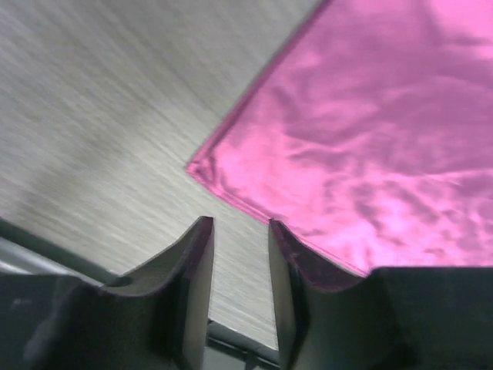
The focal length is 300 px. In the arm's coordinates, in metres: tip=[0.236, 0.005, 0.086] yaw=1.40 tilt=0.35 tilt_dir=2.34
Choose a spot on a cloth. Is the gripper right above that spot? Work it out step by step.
Cloth: at (358, 142)
Spot straight below the gripper: (218, 152)
Gap right in the picture ~ 0.107 m
Gap up in the picture ~ -0.001 m
Picture right, in the arm's axes = (cos(yaw), sin(yaw)) = (cos(1.40), sin(1.40)) = (0.170, 0.985)
Picture up, in the arm's axes = (-sin(yaw), cos(yaw)) = (-0.985, 0.170)
Move = gap right * picture right + gap up * picture up = 0.107 * (0.170, 0.985) + (-0.001) * (-0.985, 0.170) = (0.019, 0.105) m
Target = tip + move = (0.236, 0.005) + (0.019, 0.105) = (0.255, 0.110) m
Distance to move = sqrt(0.019**2 + 0.105**2) = 0.107 m
Lined up (within 0.02 m)? 0.107 >= 0.02, so no
